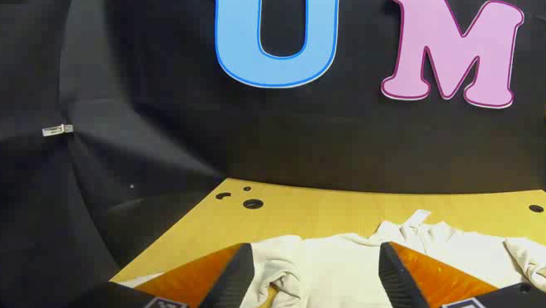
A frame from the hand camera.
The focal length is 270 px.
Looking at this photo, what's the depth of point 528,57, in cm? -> 36.8 cm from the camera.
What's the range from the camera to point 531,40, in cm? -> It's 34.2 cm away.
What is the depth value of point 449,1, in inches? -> It's about 15.1 in away.
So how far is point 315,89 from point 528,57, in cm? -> Looks like 56.0 cm.
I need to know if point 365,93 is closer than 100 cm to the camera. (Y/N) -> Y
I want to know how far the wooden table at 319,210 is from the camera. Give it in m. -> That's 0.645 m.
